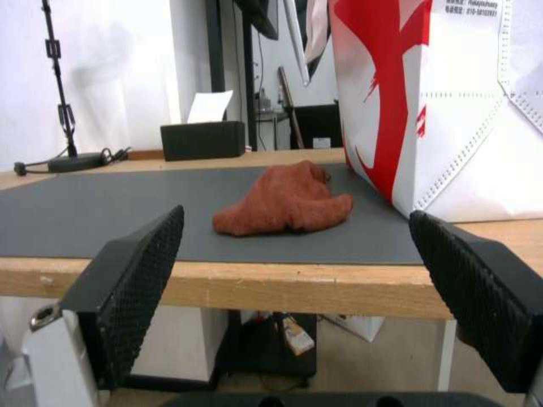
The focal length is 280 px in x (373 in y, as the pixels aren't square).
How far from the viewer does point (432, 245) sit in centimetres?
10.6

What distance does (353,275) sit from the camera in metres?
0.21

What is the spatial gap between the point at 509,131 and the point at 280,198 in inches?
9.14

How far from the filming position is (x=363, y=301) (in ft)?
0.68

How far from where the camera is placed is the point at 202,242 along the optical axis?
283mm

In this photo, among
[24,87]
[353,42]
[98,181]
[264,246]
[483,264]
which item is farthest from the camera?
[24,87]

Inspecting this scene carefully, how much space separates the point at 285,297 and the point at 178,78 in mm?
845

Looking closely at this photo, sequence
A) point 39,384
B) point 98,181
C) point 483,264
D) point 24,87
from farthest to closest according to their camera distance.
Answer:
point 24,87, point 98,181, point 483,264, point 39,384

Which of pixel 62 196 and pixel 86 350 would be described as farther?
pixel 62 196

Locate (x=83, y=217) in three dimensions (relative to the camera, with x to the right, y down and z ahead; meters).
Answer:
(-0.264, 0.014, 0.385)

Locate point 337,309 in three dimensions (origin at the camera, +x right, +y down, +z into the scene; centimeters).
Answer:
(5.1, 6.1, 21.3)

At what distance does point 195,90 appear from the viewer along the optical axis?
3.320ft

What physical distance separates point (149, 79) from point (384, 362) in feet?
4.19

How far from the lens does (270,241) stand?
0.28 meters

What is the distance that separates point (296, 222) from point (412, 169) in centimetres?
12.7

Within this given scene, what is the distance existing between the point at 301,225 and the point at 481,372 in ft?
4.29

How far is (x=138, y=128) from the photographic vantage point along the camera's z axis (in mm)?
931

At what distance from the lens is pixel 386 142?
333 millimetres

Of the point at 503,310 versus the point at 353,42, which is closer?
the point at 503,310

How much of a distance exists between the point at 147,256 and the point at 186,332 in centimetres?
113.4

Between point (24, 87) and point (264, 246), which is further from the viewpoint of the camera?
point (24, 87)

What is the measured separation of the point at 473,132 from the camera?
273mm

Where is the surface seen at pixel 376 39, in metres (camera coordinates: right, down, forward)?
(0.129, -0.151, 0.338)
